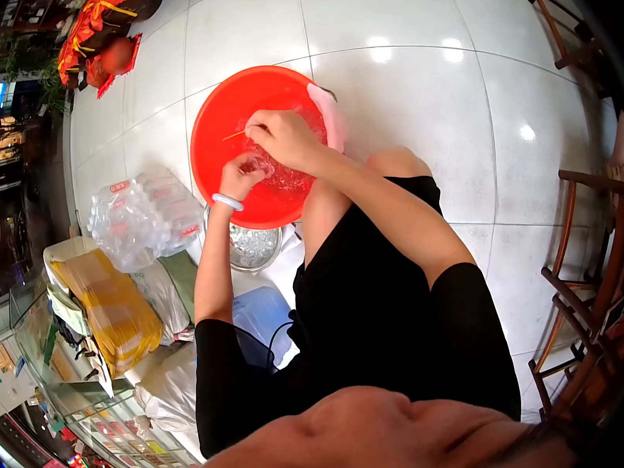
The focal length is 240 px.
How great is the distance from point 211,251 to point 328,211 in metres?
0.21

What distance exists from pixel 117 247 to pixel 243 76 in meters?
0.63

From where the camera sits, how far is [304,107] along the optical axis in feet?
1.93

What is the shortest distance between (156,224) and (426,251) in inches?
32.59

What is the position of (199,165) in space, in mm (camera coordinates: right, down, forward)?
(-273, -168, 522)

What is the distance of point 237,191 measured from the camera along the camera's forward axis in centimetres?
39.1

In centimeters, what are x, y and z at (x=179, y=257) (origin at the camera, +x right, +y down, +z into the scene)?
(-60.8, 11.2, 98.3)

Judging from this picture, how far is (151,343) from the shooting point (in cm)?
69.6

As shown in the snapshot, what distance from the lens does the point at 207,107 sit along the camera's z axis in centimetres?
46.3

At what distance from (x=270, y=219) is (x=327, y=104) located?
0.31 metres

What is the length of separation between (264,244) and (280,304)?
0.23 meters

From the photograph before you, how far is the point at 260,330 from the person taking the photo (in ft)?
2.31

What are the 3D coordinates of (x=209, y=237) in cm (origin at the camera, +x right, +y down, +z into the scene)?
(-17.5, 0.6, 38.4)

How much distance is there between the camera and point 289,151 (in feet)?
0.87

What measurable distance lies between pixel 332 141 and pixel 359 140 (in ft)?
1.02

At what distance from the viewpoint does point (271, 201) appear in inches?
24.71

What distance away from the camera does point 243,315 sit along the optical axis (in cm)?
74.3

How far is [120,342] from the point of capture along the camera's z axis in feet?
1.75
